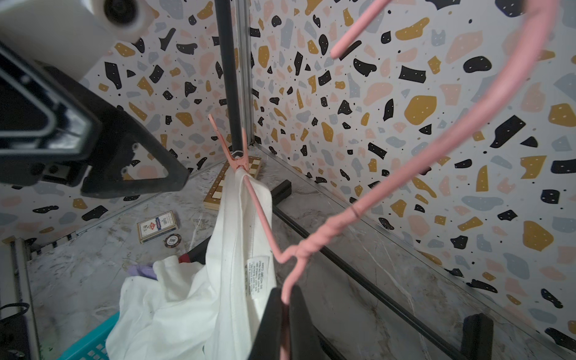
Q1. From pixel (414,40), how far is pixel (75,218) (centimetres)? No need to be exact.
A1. 96

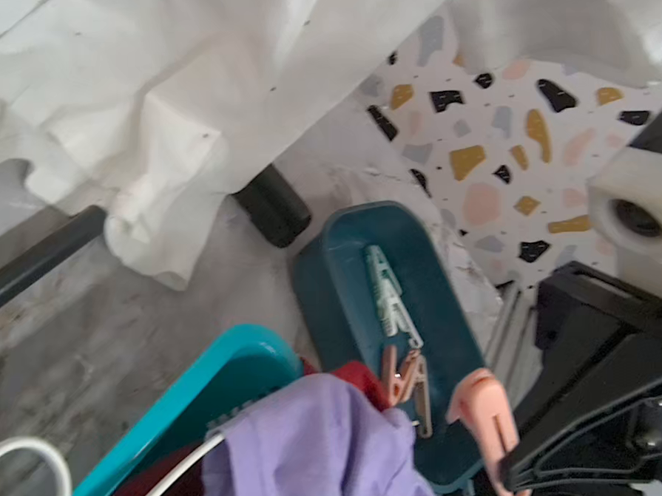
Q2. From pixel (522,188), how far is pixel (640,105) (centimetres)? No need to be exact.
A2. 15

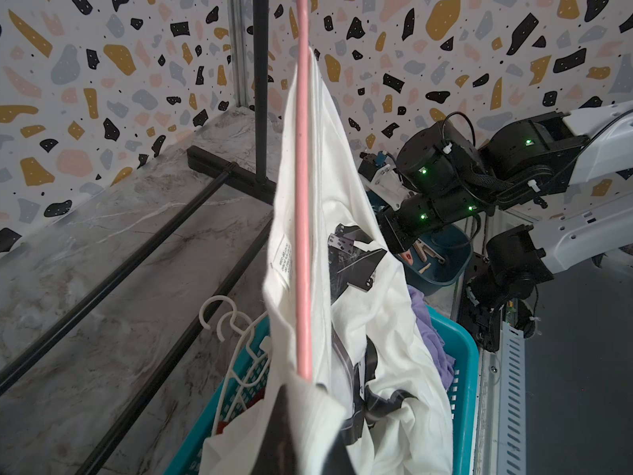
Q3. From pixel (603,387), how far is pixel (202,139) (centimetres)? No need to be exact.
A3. 96

